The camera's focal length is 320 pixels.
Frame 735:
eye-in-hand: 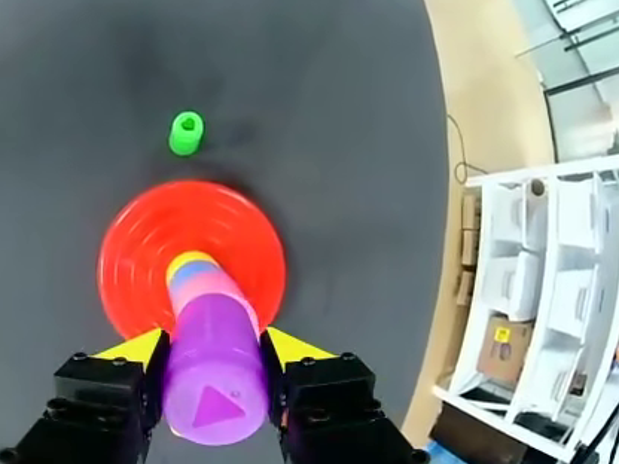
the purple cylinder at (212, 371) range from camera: 0.080 m
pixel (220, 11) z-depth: 0.276 m
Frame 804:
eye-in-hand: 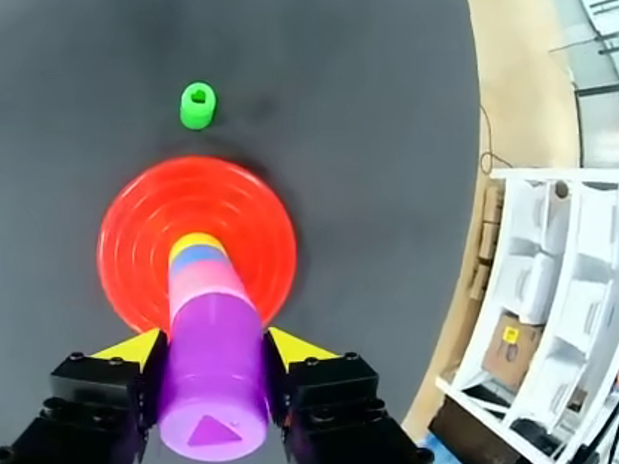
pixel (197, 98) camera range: 0.203 m
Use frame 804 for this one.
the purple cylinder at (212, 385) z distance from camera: 0.075 m
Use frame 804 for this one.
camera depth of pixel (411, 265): 0.350 m
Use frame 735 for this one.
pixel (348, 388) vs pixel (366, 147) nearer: pixel (348, 388)
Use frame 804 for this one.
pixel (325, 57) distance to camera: 0.279 m
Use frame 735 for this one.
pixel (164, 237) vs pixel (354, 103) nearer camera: pixel (164, 237)
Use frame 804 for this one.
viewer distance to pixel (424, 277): 0.361 m
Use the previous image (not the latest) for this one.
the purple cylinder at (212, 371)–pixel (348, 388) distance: 0.039 m
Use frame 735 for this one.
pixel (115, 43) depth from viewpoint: 0.231 m
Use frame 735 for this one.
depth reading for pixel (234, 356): 0.086 m
